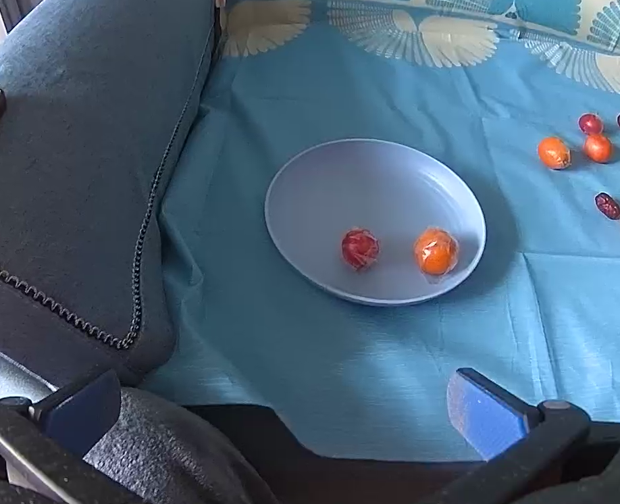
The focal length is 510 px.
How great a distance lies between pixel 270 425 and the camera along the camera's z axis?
0.322m

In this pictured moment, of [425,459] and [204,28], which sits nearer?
[425,459]

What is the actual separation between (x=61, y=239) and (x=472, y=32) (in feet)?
2.221

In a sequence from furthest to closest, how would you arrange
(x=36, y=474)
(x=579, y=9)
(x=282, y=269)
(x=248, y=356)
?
(x=579, y=9)
(x=282, y=269)
(x=248, y=356)
(x=36, y=474)

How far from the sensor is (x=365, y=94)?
0.605 metres

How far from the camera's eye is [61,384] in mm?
263

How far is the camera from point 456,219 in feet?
1.505

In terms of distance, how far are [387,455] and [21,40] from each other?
0.460 m

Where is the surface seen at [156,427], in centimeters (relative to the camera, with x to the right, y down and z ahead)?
(-8.4, 9.7, 25.6)

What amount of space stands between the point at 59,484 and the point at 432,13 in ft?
2.617

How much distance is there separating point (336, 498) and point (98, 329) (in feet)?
0.632

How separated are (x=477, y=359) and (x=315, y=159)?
0.799 ft

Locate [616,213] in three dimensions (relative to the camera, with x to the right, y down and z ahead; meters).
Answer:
(0.338, -0.042, 0.479)

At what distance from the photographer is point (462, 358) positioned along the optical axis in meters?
0.378

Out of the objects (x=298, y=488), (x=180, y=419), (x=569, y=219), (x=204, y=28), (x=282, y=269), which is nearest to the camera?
(x=180, y=419)

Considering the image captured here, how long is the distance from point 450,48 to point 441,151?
0.249 m

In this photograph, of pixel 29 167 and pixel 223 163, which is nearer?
pixel 29 167

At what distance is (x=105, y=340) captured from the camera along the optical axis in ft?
0.945

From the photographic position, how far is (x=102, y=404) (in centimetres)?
12.0

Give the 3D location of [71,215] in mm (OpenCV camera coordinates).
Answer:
(-152, -24, 296)

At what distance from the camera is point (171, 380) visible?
329 mm

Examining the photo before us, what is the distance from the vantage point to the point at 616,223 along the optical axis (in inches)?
18.90

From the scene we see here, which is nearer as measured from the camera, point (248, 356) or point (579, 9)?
point (248, 356)
